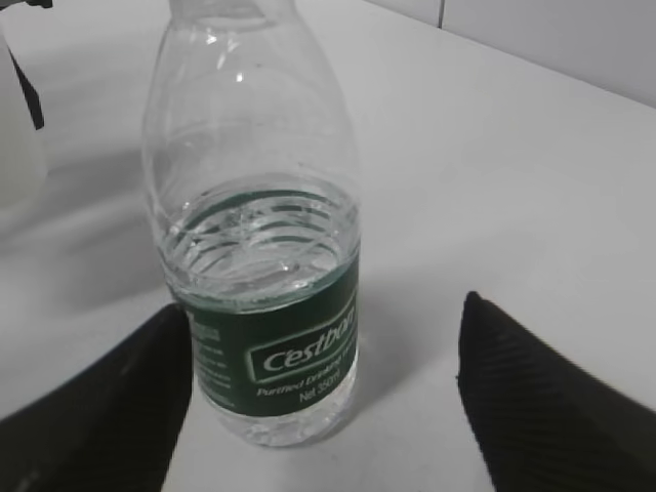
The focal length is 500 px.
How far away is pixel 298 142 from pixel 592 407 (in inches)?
12.76

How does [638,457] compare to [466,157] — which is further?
[466,157]

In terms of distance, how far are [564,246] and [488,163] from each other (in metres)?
0.092

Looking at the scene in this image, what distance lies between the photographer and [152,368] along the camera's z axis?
3.74 inches

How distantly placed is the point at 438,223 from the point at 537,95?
20.9cm

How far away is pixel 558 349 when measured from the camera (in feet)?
0.749

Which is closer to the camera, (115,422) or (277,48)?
(115,422)

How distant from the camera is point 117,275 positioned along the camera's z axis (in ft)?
0.887

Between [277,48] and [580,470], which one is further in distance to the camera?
[277,48]

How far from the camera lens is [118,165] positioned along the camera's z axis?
1.171 ft

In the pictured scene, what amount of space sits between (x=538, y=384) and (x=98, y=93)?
0.464 m

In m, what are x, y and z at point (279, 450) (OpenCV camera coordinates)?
(-0.019, 0.085, 0.193)

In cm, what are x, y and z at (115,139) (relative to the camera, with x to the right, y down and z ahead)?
(-16.4, -6.7, 38.6)

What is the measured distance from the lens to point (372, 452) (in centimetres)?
19.2

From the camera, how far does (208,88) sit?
45.6 centimetres

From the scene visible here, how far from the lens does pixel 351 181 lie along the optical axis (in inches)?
13.34

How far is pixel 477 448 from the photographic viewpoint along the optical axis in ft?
0.631
